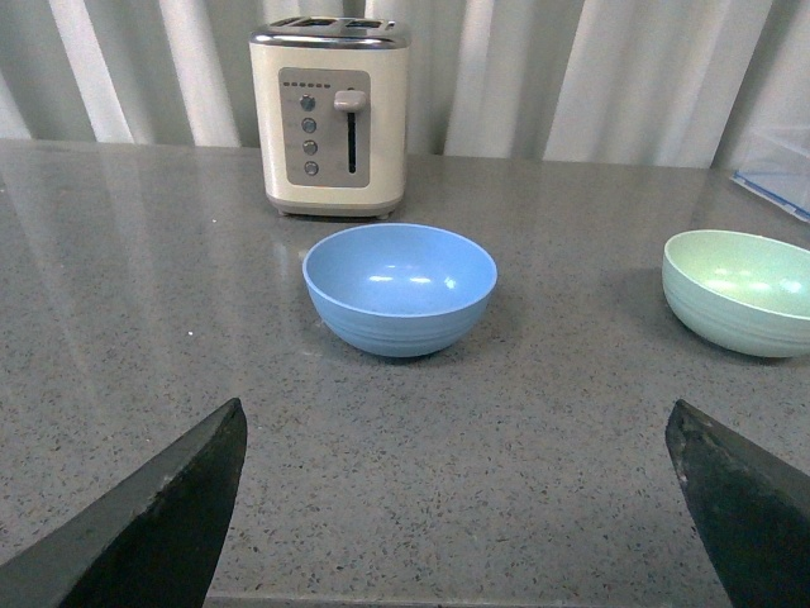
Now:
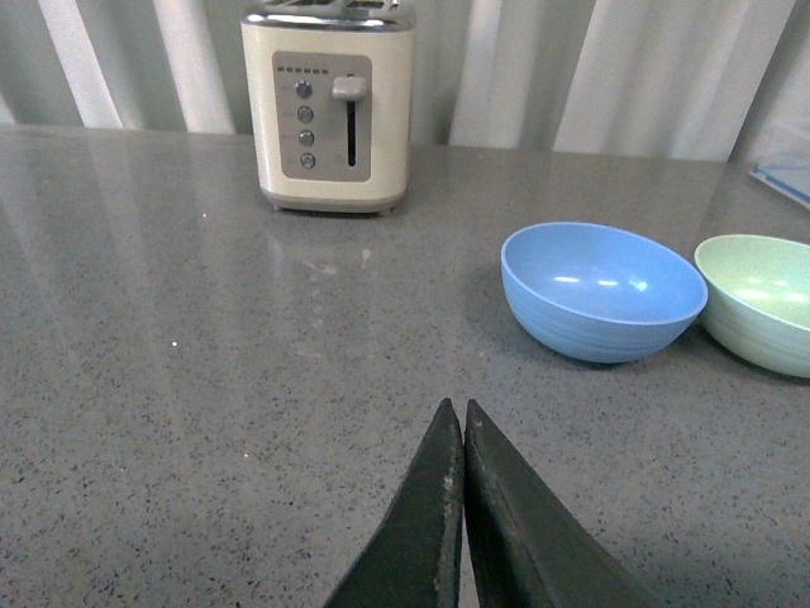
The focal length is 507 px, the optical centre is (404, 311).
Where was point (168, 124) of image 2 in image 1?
[177, 138]
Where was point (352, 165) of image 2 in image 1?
[352, 172]
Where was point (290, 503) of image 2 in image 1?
[300, 466]
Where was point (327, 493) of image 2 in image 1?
[333, 458]
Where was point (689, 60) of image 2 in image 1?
[670, 73]
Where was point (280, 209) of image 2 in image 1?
[285, 214]
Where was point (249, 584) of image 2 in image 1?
[265, 532]
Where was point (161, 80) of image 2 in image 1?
[170, 96]
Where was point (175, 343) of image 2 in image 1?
[191, 333]
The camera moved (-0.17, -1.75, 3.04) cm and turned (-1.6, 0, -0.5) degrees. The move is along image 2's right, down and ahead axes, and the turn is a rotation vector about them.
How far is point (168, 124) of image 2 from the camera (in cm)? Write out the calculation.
In image 1: (177, 138)
Lens distortion: small
Without the rotation = (177, 138) rotated by (1.6, 0, 0.5) degrees = (176, 120)
Shift in x = 176 - 168 = 8 px, too small to triangulate
Estimated depth ~ 77.3 cm
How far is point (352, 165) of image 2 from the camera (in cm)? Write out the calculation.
In image 1: (352, 172)
Lens distortion: small
Without the rotation = (352, 172) rotated by (1.6, 0, 0.5) degrees = (353, 156)
Shift in y = 156 - 165 = -9 px, too small to triangulate
Estimated depth ~ 47.9 cm
